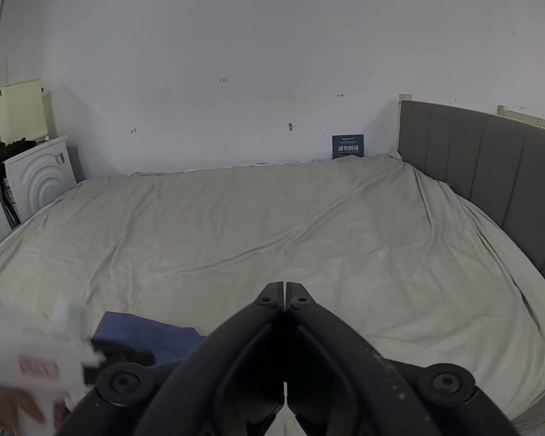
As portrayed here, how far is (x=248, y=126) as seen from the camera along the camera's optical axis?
3.823ft

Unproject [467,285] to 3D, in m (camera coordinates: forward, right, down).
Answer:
(0.344, 0.379, 0.151)

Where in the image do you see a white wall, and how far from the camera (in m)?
(236,15), 0.868 m

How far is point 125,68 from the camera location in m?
1.02

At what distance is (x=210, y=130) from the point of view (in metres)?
1.19

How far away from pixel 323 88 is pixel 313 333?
1205 millimetres

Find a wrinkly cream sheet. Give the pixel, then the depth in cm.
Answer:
(236, 229), 64.1 cm

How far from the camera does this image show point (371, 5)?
30.26 inches

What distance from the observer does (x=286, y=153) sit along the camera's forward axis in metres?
1.22

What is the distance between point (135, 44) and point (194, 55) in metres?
0.42

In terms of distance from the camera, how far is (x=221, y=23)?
35.15 inches

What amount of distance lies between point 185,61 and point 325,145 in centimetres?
89.5

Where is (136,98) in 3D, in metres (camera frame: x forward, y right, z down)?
(1.118, -0.829, -0.678)

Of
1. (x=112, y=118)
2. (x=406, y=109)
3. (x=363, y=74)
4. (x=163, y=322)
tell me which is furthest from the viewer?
(x=112, y=118)

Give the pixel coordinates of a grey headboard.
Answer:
[513, 175]

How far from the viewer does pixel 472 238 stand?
0.43 m

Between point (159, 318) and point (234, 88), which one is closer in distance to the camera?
point (159, 318)

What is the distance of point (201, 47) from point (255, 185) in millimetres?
812

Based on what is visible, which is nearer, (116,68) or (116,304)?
(116,304)

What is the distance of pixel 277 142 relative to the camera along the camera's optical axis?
1195mm
